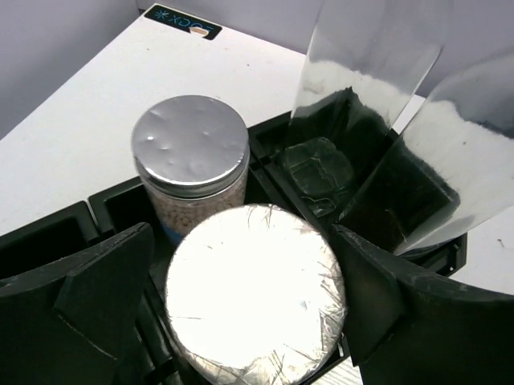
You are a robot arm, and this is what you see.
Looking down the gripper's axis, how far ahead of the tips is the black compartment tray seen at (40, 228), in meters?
0.027 m
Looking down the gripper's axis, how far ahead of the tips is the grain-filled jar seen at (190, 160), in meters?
0.024 m
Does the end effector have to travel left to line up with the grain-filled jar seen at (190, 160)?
Yes
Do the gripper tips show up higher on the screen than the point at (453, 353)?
Yes
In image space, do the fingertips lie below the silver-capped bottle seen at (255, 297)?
No
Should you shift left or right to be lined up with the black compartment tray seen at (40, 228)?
Left
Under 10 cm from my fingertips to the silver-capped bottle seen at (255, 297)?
Yes
